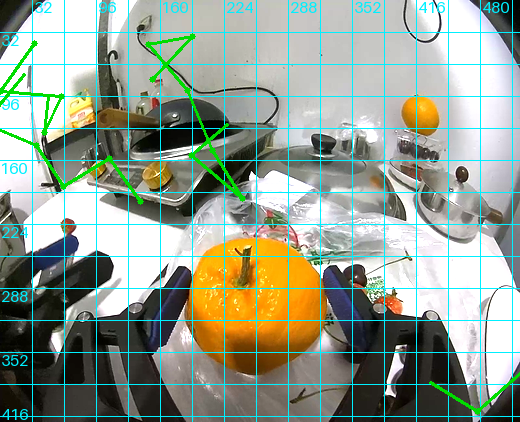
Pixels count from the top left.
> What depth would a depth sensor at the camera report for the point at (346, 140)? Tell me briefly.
40.7 centimeters, roughly.
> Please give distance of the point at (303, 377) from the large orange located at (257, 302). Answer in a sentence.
That's roughly 9.6 centimeters.
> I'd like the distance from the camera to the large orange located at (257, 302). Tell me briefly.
Close to 8.7 centimeters.
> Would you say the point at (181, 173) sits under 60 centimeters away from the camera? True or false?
True.
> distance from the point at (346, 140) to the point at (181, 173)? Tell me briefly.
36.1 centimeters or so.
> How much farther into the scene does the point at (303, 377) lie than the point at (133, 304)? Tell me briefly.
Approximately 4.4 centimeters.
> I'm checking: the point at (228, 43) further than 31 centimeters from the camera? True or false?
True.
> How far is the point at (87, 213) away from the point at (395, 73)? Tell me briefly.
Looks like 84.6 centimeters.
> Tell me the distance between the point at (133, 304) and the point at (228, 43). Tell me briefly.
Roughly 70.8 centimeters in a straight line.
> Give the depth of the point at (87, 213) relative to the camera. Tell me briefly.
Close to 33.4 centimeters.
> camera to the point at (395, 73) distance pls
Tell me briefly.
33.7 centimeters from the camera.
